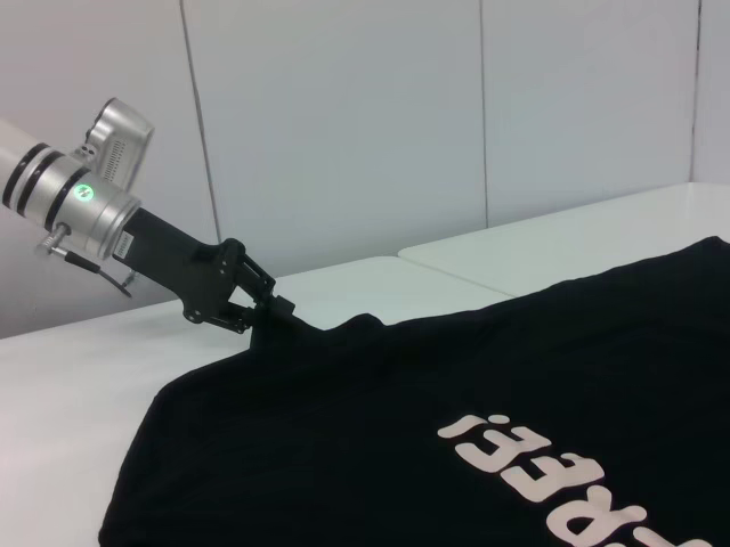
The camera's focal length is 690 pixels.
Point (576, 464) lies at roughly 15.7 in from the camera.
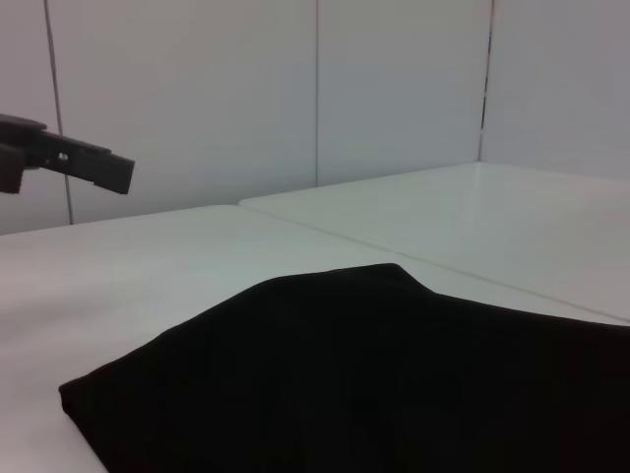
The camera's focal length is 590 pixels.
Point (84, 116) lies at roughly 30.5 in from the camera.
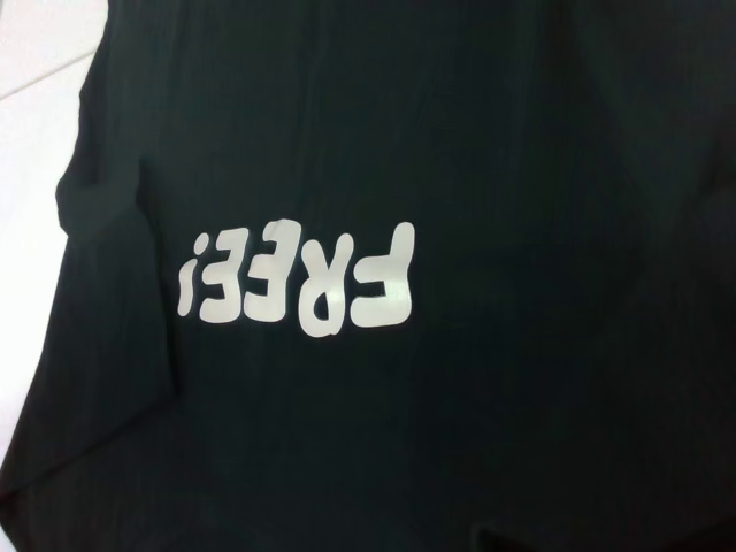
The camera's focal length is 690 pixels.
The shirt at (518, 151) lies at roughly 11.0 in from the camera.
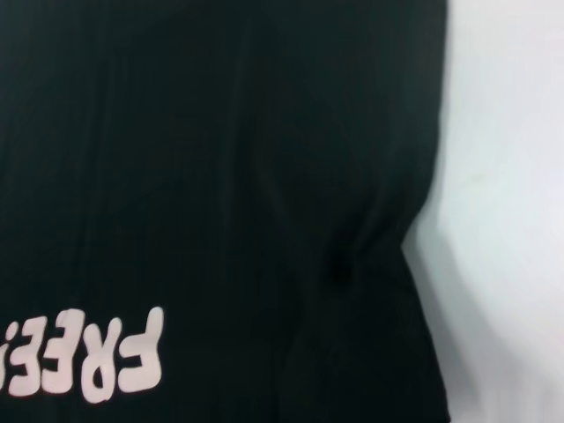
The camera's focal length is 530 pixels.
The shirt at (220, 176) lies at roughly 12.7 in from the camera.
